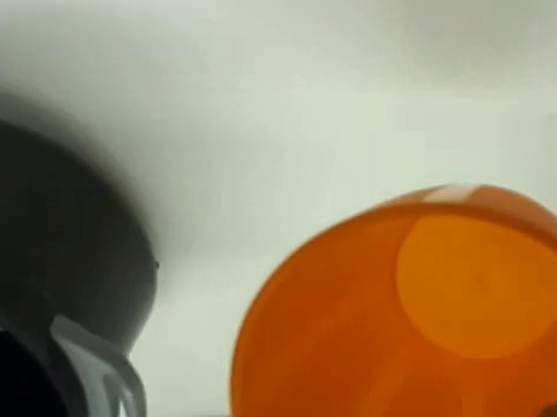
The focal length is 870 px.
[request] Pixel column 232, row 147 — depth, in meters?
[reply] The camera is 0.305 meters from pixel column 232, row 147.
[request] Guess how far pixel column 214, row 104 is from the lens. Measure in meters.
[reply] The camera is 0.297 meters from pixel column 214, row 104.
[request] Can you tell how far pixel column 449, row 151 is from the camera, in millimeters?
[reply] Maybe 289 millimeters.
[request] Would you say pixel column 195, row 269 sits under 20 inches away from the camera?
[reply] yes
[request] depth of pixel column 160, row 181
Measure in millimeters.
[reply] Roughly 319 millimeters.
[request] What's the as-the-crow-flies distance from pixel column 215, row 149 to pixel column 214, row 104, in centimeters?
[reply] Close to 1.7 centimeters.
